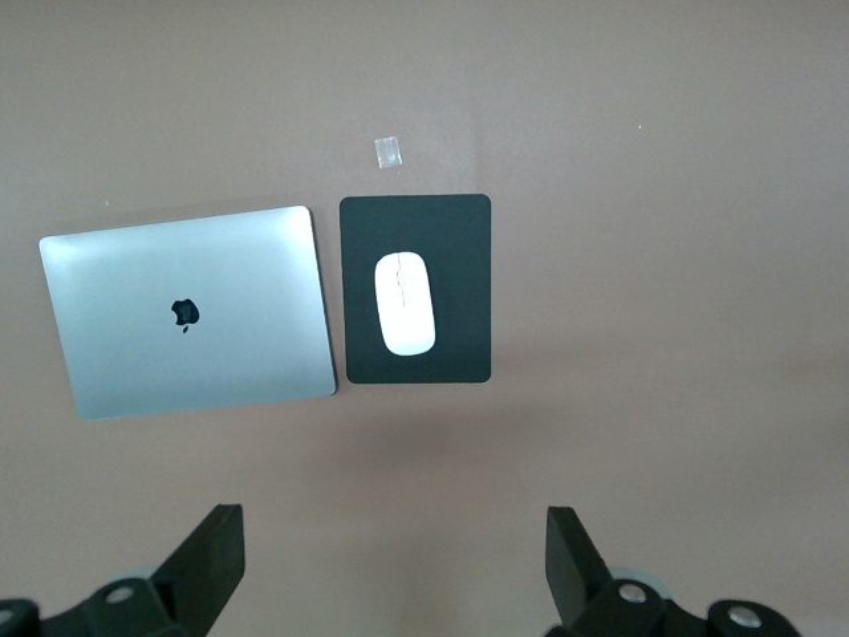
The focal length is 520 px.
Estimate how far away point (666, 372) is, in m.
0.575
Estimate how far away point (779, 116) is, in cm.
52.7
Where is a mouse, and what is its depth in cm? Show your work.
Pixel: (402, 285)
Opposite edges: (397, 252), (411, 354)
Size in pixels = sqrt((411 - 397)^2 + (354 - 252)^2) = 103 px
Real size: about 11.3 cm
Depth = focal length * real size / size in pixels = 520 * 11.3 / 103 = 57.0 cm
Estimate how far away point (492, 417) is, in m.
0.589
